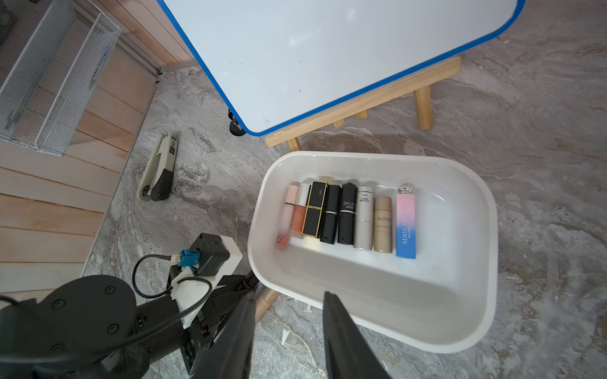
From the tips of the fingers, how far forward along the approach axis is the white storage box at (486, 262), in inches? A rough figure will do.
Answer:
The fingertips would draw even with the white storage box at (486, 262) after a forward move of 3in.
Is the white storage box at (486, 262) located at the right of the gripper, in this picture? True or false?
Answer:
True.
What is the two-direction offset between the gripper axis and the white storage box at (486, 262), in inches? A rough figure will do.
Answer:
To line the gripper up with the white storage box at (486, 262) in its own frame, it should move 6in to the right and 2in down.
